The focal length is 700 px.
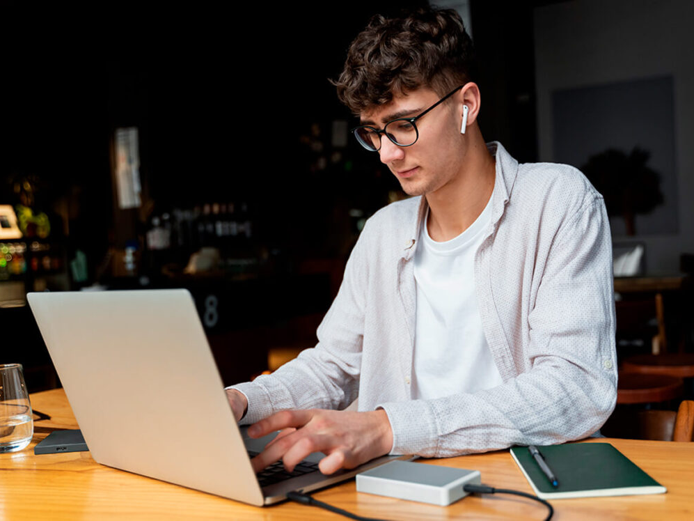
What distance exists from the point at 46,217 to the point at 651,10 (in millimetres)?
5966

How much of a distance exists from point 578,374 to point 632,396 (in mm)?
1532

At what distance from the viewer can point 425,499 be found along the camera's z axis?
0.80 m

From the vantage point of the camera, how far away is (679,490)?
809 mm

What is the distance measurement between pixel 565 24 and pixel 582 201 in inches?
268

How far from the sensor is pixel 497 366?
1356 millimetres

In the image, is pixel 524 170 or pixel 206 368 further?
pixel 524 170

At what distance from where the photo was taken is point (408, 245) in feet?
4.90

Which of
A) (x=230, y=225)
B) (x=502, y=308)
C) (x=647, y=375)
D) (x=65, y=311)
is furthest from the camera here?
(x=230, y=225)

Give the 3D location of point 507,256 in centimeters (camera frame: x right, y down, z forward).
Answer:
(31, -1, 135)

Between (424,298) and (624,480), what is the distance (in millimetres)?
693

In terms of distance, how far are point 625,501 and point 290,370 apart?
27.9 inches

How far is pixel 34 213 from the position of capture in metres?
5.24

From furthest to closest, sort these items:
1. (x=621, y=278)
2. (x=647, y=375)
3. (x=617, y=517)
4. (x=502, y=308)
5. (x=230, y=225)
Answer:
(x=230, y=225) → (x=621, y=278) → (x=647, y=375) → (x=502, y=308) → (x=617, y=517)

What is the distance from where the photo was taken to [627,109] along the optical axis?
7.10 m

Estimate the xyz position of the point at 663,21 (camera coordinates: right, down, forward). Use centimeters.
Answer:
(312, -236, 689)

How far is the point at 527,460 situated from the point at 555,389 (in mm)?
155

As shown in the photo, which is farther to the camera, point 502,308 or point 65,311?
point 502,308

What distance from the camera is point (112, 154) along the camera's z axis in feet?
18.7

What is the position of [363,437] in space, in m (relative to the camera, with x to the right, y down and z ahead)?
(0.02, 0.23, 0.92)

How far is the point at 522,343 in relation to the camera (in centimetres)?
135

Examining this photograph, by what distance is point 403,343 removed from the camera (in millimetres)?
1463
